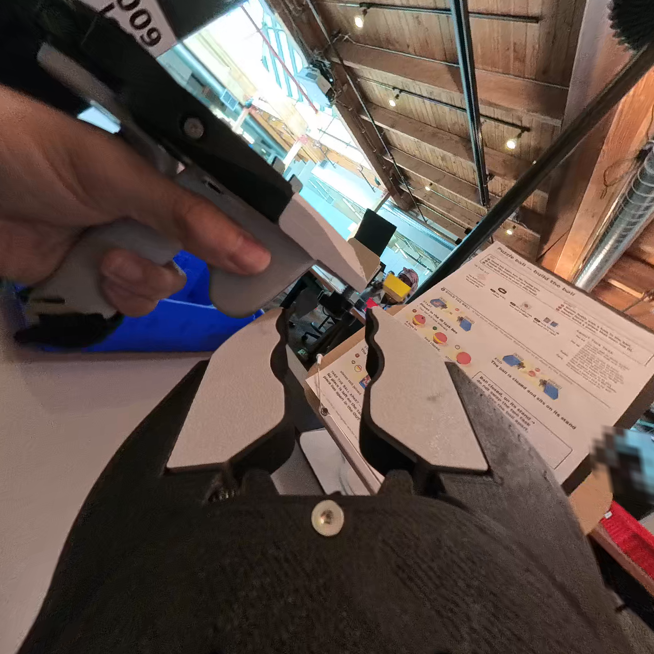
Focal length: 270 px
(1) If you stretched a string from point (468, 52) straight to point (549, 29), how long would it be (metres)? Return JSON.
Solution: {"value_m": 0.63}
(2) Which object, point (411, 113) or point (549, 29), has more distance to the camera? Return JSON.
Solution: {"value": "point (411, 113)"}
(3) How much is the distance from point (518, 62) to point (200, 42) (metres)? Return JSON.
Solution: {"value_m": 4.70}
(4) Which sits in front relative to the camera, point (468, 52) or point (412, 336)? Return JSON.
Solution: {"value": "point (412, 336)"}
